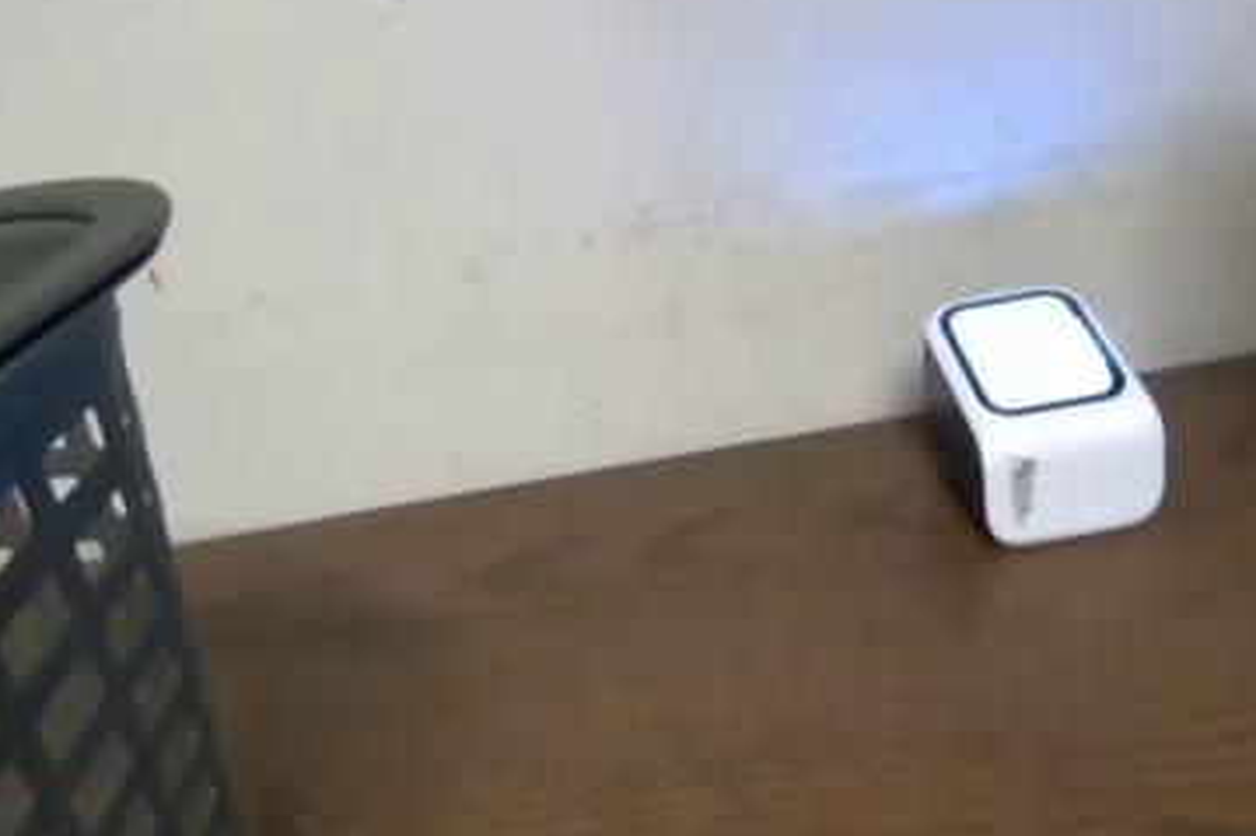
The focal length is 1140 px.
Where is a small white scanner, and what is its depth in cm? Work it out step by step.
Pixel: (1040, 404)
Edges: (934, 436), (1146, 394)
Size in pixels = sqrt((1146 - 934)^2 + (436 - 394)^2) = 216 px
Physical size ≈ 10.2 cm
Distance from the camera = focal length * physical size / size in pixels = 1140 * 10.2 / 216 = 53.8 cm
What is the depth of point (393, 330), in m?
0.66
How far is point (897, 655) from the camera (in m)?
0.51
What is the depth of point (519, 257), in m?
0.64
